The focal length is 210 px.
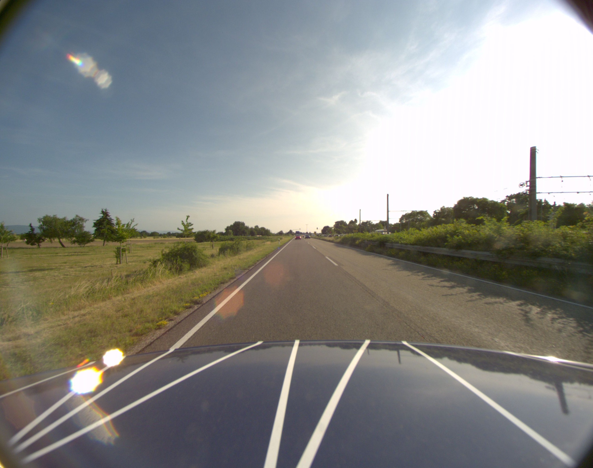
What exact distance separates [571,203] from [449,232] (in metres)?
43.7

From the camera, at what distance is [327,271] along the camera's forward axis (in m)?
9.21

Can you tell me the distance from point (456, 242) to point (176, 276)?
13824mm

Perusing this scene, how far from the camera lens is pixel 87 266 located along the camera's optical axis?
1758 cm

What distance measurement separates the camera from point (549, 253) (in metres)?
5.45

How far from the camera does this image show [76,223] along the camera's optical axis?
4864 cm

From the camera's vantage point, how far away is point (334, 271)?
9.13 metres

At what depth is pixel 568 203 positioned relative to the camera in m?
33.9

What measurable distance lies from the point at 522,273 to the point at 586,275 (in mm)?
1344

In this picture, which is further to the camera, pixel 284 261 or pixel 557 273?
pixel 284 261

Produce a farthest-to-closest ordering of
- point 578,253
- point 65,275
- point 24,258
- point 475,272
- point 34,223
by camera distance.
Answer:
point 34,223 > point 24,258 > point 65,275 > point 475,272 > point 578,253

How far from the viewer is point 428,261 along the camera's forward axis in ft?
31.2

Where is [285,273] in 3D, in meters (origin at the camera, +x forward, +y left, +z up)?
(8.95, 0.54, -1.61)

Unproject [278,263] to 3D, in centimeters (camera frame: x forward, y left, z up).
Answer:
(1214, 113, -159)

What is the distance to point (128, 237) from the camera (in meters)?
18.7

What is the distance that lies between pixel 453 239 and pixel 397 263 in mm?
2637

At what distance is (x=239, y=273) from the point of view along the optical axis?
950cm

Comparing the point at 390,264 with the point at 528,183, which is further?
the point at 528,183

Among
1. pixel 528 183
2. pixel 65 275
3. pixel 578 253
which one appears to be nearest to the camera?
pixel 578 253

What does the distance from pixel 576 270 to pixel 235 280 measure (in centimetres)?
944

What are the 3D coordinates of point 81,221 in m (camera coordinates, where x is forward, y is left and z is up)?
(49.53, 51.43, 3.60)

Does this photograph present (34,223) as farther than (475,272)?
Yes

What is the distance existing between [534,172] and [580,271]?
23.4 m
